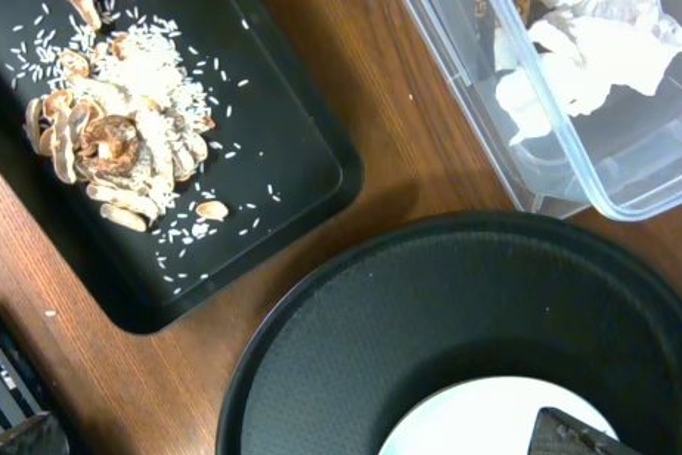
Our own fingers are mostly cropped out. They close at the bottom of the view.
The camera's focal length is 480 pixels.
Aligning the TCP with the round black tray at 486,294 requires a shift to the right.
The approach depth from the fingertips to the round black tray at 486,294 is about 9 in.
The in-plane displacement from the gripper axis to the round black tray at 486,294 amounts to 5 in to the right and 4 in down.
